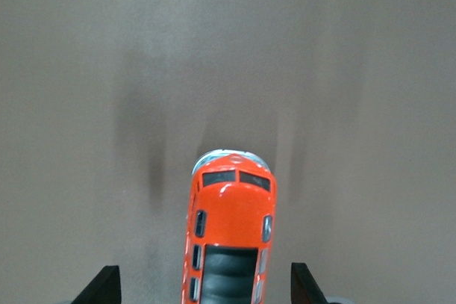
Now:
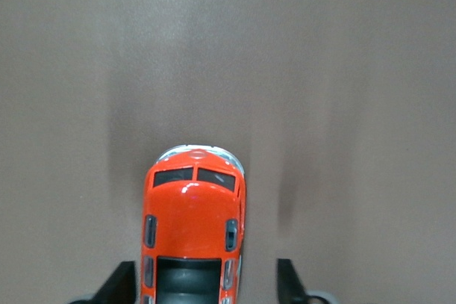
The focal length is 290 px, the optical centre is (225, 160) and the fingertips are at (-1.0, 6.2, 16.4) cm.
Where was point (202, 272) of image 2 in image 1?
[241, 258]
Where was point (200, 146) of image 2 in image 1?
[234, 151]
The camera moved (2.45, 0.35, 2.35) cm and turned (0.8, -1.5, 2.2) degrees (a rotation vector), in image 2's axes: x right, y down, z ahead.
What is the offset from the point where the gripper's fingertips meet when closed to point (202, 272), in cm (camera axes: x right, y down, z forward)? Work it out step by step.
In image 1: (241, 258)
Lens distortion: small
With the camera's turn undone = (241, 258) rotated by (-0.8, 1.5, -2.2) degrees = (253, 262)
Disparity in x = 253 - 202 = 51 px
Pixels from centre = 253 - 225 = 28 px
Depth = (focal length · move right - pixels from centre · move ahead) / disparity = (290 · 2.45 - 28 · 2.35) / 51 = (710.5 - 65.8) / 51 = 644.7 / 51 = 12.6 cm
Right of the camera = (x - centre x) · depth / focal length = (202 - 225) · 12.6 / 290 = -1.0 cm
Down from the camera = (y - centre y) · depth / focal length = (272 - 160) · 12.6 / 290 = 4.9 cm
Offset = (right, down, depth) - fingertips = (-1.0, 4.9, 12.6) - (-1.0, 6.2, 16.4) = (0.0, -1.3, -3.8) cm
Would closing now pinch that exact spot? maybe
